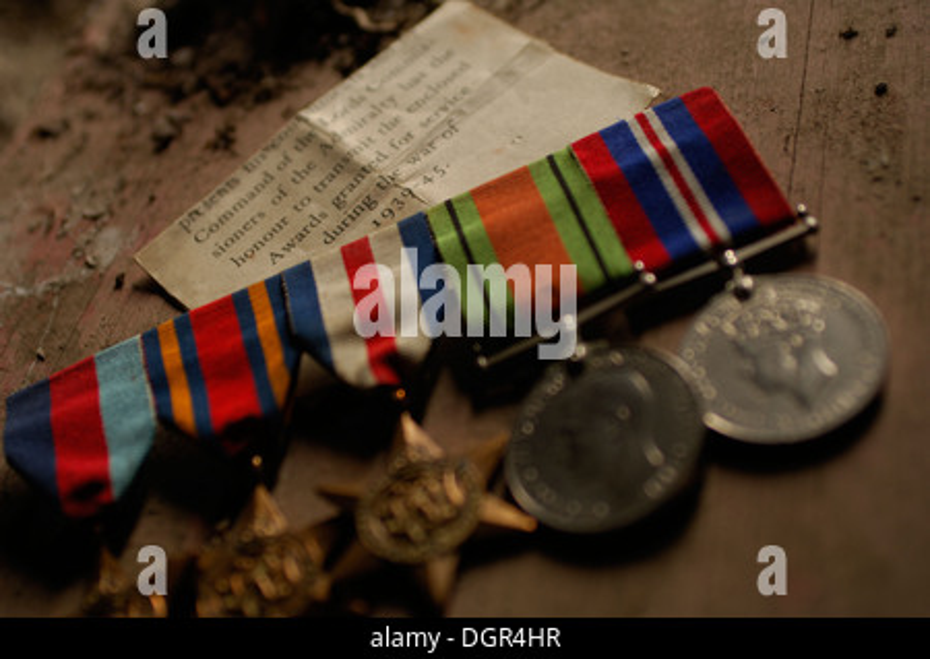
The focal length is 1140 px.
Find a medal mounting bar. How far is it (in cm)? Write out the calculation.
Pixel: (662, 284)
Endpoints: (476, 358), (819, 226)
Apparent span = sqrt((819 - 476)^2 + (358 - 226)^2) = 368 px
Actual span ≈ 6.8 cm
Depth = focal length * actual span / apparent span = 1140 * 6.8 / 368 = 21.1 cm
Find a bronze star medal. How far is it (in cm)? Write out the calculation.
Pixel: (424, 511)
Endpoints: (333, 569), (505, 445)
Apparent span = sqrt((505 - 333)^2 + (569 - 445)^2) = 212 px
Actual span ≈ 3.7 cm
Depth = focal length * actual span / apparent span = 1140 * 3.7 / 212 = 19.9 cm
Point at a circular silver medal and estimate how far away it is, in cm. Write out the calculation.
Pixel: (786, 358)
Endpoints: (695, 379), (885, 337)
Apparent span = sqrt((885 - 695)^2 + (379 - 337)^2) = 195 px
Actual span ≈ 3.4 cm
Depth = focal length * actual span / apparent span = 1140 * 3.4 / 195 = 19.9 cm
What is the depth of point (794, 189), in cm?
22.2
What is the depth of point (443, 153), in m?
0.246
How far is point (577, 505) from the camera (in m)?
0.195
